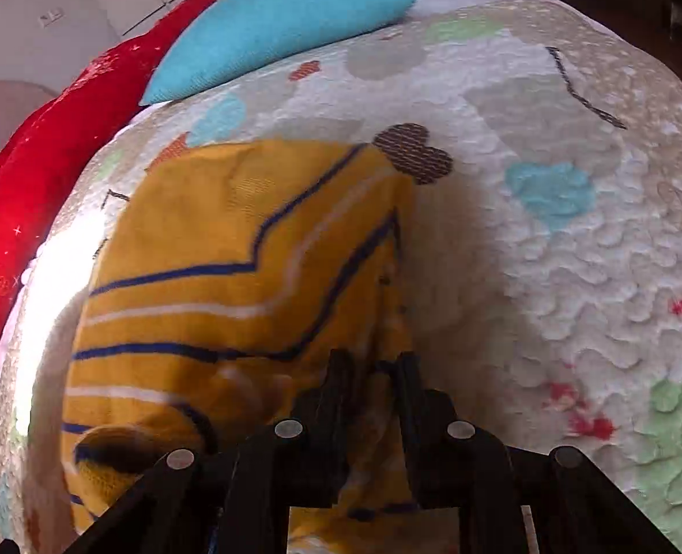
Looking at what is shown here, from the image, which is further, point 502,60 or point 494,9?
point 494,9

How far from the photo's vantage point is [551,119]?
0.20 m

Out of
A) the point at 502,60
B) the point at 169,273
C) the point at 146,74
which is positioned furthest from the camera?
the point at 146,74

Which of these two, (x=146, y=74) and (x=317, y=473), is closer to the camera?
(x=317, y=473)

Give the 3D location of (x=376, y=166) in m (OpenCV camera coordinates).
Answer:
(0.018, -0.056, 0.175)

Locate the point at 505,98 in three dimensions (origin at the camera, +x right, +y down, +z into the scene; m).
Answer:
(0.126, -0.139, 0.229)

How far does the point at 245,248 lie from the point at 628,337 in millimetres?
182

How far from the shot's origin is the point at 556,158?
0.611 feet

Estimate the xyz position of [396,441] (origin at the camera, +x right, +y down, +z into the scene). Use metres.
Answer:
(0.021, 0.065, 0.129)

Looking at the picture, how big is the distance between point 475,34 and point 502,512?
396 millimetres

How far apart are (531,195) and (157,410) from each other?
8.58 inches

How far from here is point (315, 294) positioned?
0.455 ft

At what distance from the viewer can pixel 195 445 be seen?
11.3 cm

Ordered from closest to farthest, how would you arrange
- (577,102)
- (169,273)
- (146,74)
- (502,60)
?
(169,273), (577,102), (502,60), (146,74)

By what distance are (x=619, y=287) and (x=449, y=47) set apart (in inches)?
11.23

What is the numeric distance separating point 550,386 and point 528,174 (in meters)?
0.13

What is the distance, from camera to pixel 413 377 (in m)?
0.10

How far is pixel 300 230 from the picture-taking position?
0.15 m

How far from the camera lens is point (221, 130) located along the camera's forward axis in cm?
37.6

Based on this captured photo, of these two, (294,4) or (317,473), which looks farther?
(294,4)

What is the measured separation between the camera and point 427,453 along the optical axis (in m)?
0.07

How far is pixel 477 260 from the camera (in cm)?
17.5

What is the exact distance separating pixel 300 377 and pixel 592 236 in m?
0.16
